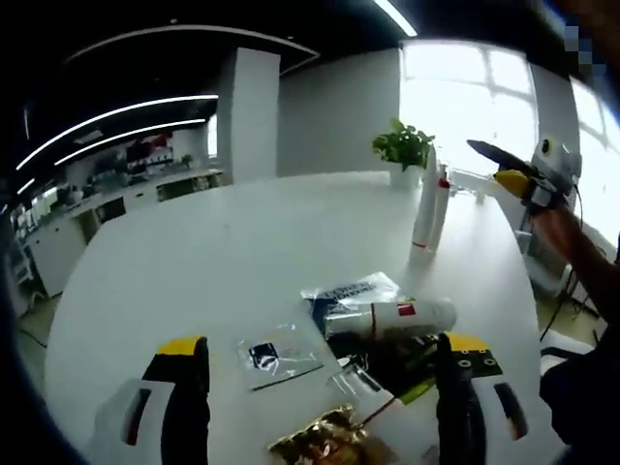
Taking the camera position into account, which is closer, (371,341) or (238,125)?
(371,341)

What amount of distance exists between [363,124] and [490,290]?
8.932 ft

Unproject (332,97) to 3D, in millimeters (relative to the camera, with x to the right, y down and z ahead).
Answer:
(195, -2144, 2479)

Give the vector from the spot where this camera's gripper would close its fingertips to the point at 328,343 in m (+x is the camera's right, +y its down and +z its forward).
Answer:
(0.011, 0.040, 0.045)

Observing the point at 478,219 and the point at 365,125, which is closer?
the point at 478,219

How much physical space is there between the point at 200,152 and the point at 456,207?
4.609m

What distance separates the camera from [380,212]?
1.769 ft

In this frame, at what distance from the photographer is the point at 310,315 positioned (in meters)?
0.202

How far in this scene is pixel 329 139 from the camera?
108.31 inches

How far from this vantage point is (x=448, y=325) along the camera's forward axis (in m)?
0.151

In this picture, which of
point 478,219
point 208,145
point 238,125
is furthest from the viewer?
point 208,145

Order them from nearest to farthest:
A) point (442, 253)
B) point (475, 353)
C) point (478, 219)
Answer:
point (475, 353) < point (442, 253) < point (478, 219)

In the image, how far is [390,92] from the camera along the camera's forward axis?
1.966 meters

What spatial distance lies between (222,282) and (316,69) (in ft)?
11.845

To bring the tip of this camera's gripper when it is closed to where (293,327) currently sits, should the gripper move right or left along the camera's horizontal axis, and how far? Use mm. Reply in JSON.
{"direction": "left", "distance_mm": 23}

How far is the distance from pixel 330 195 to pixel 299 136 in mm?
2823

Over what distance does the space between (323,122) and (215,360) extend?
3210 millimetres

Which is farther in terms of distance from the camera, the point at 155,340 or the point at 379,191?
the point at 379,191

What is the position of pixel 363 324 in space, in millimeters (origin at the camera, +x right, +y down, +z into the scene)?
(37, 68, 159)

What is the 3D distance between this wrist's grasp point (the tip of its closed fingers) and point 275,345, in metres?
0.069

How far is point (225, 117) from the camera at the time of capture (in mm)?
2299

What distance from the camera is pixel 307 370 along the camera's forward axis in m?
0.143

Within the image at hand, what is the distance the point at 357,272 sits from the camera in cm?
27.7

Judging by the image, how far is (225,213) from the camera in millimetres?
508

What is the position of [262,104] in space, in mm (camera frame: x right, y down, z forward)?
(-837, -2016, 2412)

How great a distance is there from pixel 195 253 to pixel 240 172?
2564 mm

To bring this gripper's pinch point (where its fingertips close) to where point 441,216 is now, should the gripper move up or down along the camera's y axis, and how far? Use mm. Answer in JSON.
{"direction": "up", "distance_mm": 94}
